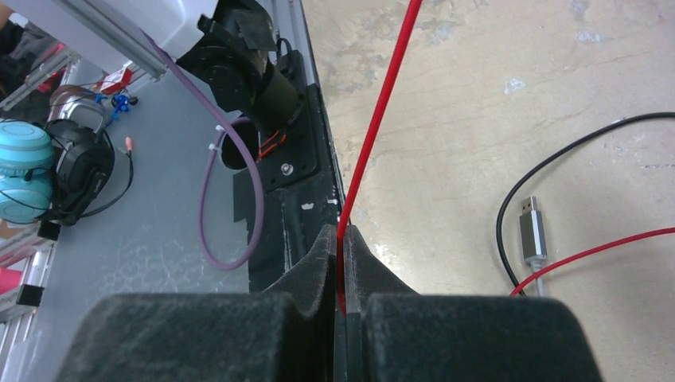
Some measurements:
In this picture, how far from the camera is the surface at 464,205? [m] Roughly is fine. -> Roughly 0.29 metres.
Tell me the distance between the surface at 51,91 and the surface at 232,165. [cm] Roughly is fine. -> Roughly 118 centimetres.
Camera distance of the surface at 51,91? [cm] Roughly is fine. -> Roughly 117 centimetres.
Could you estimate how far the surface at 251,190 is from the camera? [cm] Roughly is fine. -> Roughly 40 centimetres.
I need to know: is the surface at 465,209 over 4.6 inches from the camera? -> Yes.
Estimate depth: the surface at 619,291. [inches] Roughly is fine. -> Roughly 9 inches.
